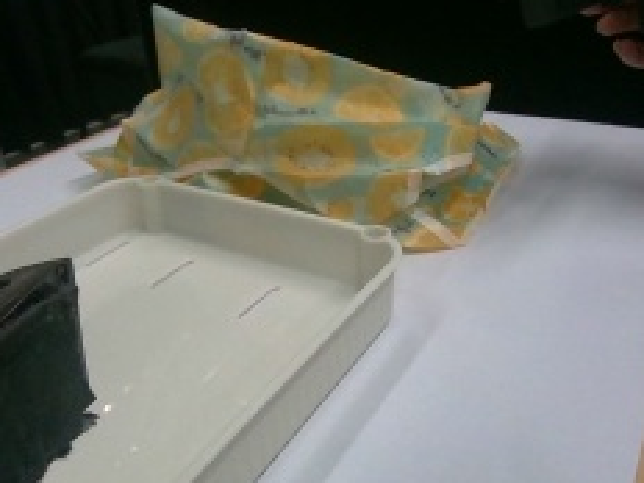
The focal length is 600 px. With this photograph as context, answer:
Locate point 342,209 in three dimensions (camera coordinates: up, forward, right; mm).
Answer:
(19, 360, 12)

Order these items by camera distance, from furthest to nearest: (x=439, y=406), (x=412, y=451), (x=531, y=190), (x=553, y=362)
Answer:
(x=531, y=190) > (x=553, y=362) > (x=439, y=406) > (x=412, y=451)

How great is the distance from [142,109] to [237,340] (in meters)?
0.202

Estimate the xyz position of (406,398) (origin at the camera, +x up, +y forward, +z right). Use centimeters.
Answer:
(-6.8, 26.0, 3.7)

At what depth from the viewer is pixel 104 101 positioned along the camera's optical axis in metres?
2.179

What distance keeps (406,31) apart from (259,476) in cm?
65.1

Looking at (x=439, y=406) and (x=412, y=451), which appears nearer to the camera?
(x=412, y=451)

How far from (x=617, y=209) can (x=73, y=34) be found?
6.642 ft

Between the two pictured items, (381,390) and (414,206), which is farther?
(414,206)

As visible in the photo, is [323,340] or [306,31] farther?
[306,31]

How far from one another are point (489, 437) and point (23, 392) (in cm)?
20.2

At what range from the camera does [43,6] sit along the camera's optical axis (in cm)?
192.6

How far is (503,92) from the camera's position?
2.332 ft

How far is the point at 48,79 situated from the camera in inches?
79.21

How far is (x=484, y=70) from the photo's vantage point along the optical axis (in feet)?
2.370

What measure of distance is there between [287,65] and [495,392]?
0.714ft

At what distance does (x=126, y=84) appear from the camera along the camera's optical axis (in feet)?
6.444

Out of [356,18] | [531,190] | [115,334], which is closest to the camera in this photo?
[115,334]

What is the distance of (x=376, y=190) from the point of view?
35.6 centimetres

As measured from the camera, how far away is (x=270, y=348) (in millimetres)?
290

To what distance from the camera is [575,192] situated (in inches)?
16.90

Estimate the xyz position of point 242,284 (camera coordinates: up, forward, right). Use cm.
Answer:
(-2.4, 33.9, -4.4)

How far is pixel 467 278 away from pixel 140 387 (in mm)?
185
